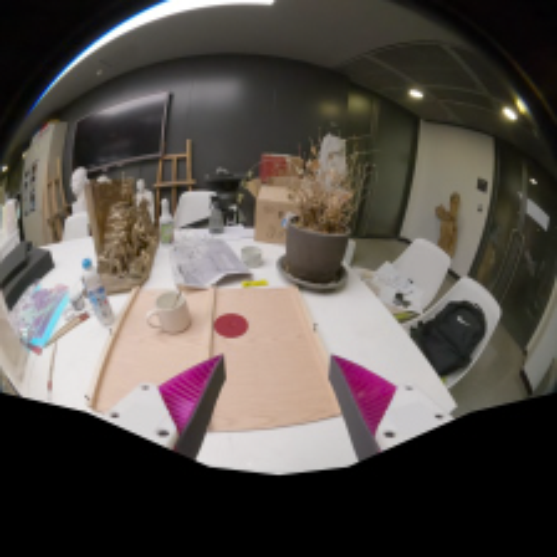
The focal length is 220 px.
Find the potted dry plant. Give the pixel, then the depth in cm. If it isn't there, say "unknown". (317, 230), 71.6 centimeters
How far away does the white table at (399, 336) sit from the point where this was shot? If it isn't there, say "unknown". 57.4 centimeters.
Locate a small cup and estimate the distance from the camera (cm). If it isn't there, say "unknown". (170, 312), 46.6 centimeters
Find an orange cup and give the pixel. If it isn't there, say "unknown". unknown
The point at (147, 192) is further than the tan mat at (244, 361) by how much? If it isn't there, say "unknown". I'd say 147.4 centimeters.
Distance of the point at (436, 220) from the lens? Roughly 296.8 centimeters from the viewpoint.
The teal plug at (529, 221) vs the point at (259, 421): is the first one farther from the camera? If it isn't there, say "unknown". unknown
